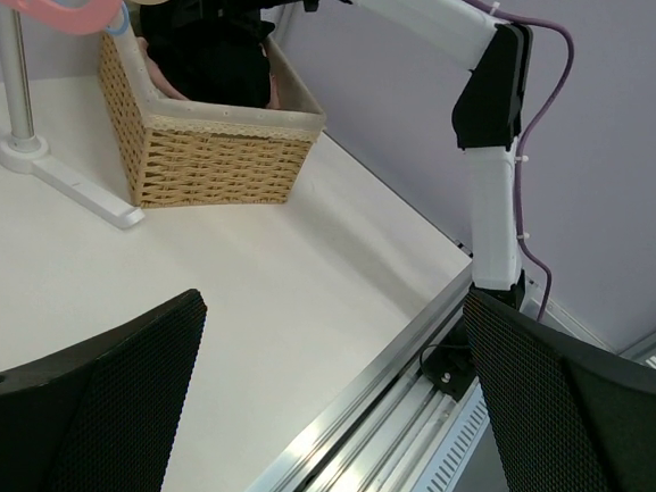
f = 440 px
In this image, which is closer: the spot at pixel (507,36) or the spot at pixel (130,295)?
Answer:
The spot at pixel (507,36).
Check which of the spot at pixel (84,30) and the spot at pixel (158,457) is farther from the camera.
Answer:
The spot at pixel (84,30).
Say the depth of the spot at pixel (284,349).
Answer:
56.7 centimeters.
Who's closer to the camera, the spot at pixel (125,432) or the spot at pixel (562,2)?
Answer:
The spot at pixel (125,432).
